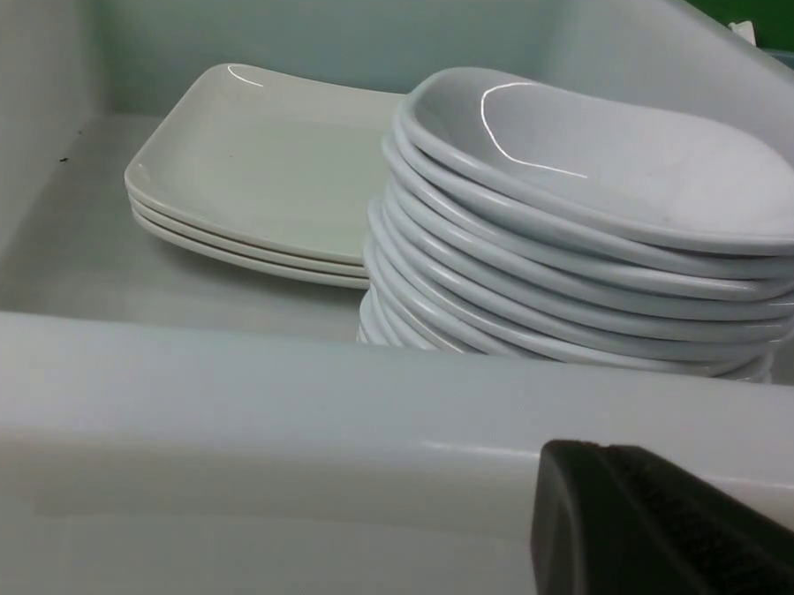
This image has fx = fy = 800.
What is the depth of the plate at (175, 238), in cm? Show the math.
Real size ≈ 11.8 cm
Opposite edges: (140, 225), (355, 288)
Size in the image = √((355 - 140)² + (288 - 225)²) = 224 px
Depth = focal length · real size / size in the image = 800 · 11.8 / 224 = 42.1 cm
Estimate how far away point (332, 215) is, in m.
0.477
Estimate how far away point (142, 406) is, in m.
0.139
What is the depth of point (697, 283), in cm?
20.2
